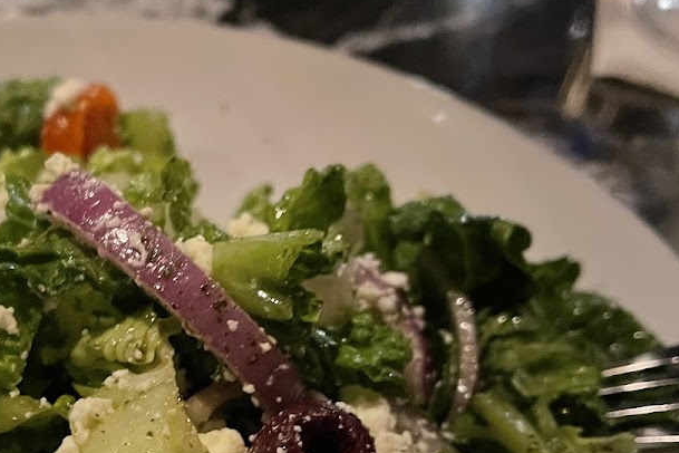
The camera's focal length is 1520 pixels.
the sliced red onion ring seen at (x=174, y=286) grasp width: 0.8 cm
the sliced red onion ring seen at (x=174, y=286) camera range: 23.5 cm
